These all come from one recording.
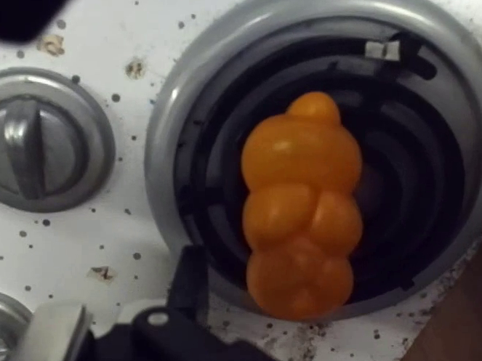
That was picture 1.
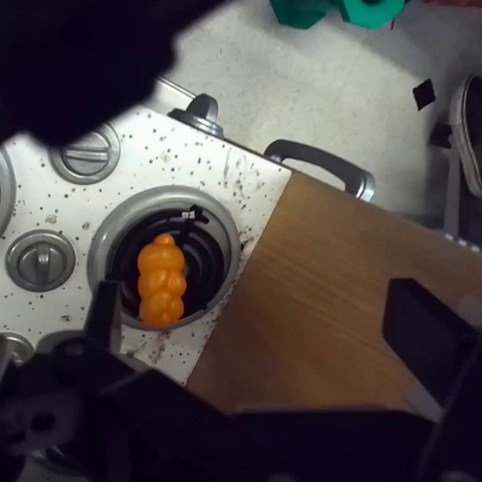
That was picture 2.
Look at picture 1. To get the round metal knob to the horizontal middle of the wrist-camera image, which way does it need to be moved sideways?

right

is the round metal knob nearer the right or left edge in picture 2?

left

